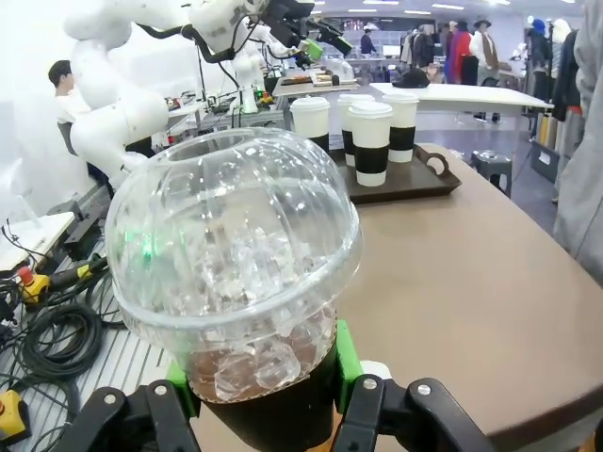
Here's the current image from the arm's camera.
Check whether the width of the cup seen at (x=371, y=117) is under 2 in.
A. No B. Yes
A
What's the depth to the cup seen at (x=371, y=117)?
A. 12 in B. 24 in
B
